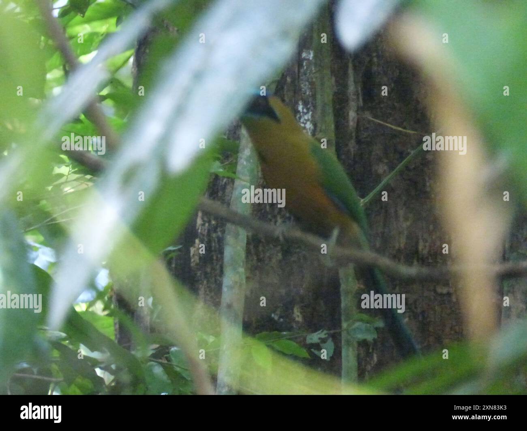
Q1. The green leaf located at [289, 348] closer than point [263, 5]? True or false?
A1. false

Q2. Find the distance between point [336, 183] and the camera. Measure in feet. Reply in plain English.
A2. Roughly 4.0 ft from the viewpoint.

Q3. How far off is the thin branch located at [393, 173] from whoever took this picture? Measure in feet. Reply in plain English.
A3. Around 4.2 ft.

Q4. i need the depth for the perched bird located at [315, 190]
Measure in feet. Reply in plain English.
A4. That's 4.0 ft.

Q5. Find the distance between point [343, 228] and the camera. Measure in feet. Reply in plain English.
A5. It's roughly 4.1 ft from the lens.

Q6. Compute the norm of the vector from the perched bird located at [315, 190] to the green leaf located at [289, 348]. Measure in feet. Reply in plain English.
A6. About 0.7 ft.

